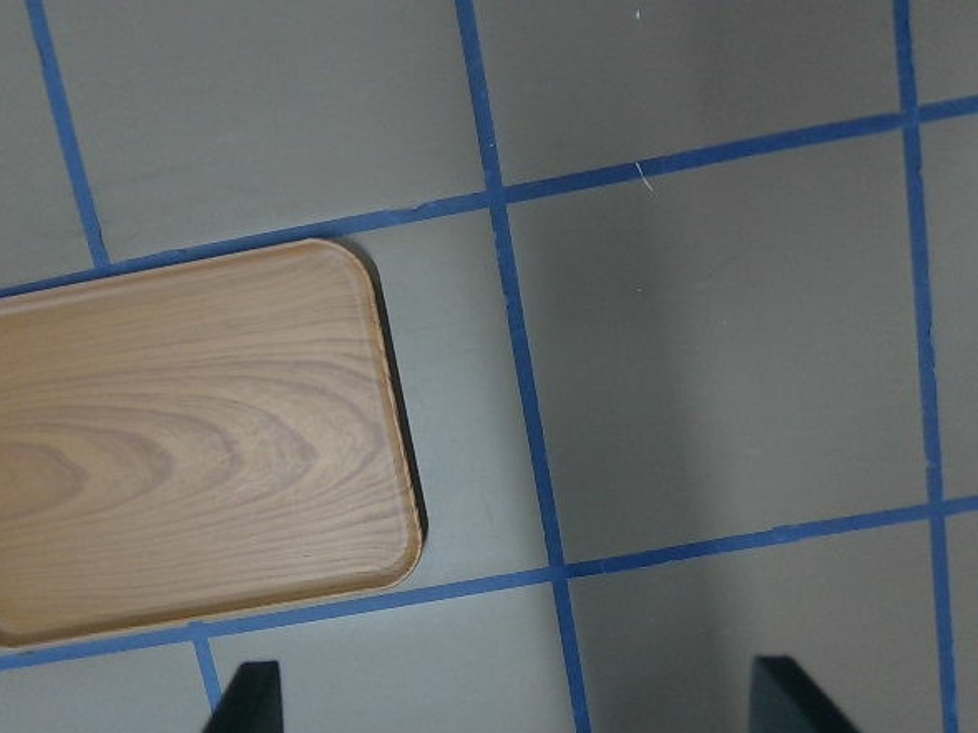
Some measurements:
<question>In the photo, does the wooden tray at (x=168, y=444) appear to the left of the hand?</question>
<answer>Yes.</answer>
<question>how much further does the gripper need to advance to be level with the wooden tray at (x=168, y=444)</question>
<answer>32.8 centimeters.</answer>
